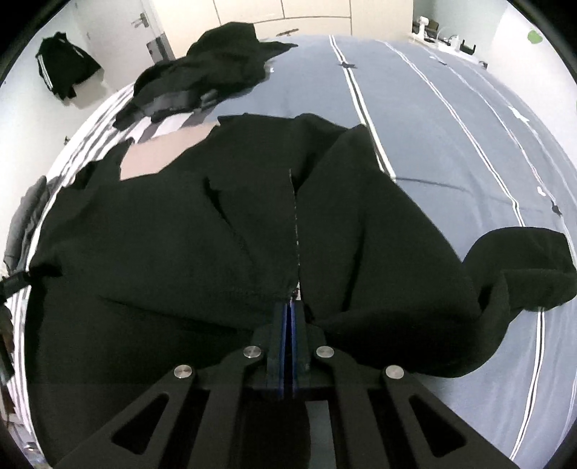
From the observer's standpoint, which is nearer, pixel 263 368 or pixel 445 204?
pixel 263 368

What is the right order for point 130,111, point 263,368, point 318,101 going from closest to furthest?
1. point 263,368
2. point 318,101
3. point 130,111

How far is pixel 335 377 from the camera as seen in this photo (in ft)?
0.210

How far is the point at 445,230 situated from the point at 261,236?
156 millimetres

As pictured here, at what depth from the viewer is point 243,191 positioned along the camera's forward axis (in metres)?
0.172

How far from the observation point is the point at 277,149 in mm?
204

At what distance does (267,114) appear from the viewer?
0.270 metres

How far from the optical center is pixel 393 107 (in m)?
0.248

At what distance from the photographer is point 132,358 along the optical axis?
0.344 feet

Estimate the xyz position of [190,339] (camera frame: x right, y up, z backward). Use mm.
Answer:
(-59, -55, -118)

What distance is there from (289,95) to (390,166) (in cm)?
21.1

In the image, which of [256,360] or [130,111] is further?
[130,111]

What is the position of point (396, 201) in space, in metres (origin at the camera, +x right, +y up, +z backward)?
(0.074, 0.032, -0.136)

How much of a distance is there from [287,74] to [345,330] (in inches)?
17.46

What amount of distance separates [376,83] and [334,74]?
3.20 inches

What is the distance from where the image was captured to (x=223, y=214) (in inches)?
6.37

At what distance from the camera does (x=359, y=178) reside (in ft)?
0.489

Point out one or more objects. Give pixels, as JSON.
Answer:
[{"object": "closed door", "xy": [119, 25]}]
